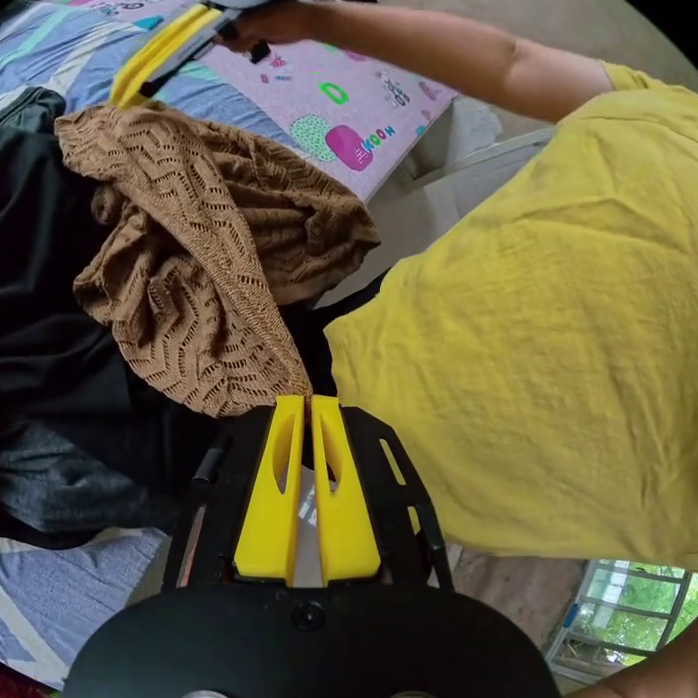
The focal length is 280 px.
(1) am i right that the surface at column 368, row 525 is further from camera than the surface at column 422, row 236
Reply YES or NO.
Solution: NO
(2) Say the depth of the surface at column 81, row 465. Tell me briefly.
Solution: Roughly 17.5 cm.
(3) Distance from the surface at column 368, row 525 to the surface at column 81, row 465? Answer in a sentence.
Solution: I get 29.2 cm.
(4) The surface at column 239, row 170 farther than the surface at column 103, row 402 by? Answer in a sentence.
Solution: My estimate is 15.2 cm.
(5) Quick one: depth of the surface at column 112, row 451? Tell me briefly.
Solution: Roughly 19.9 cm.
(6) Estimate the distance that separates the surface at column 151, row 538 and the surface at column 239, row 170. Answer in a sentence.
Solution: I'd say 52.0 cm.
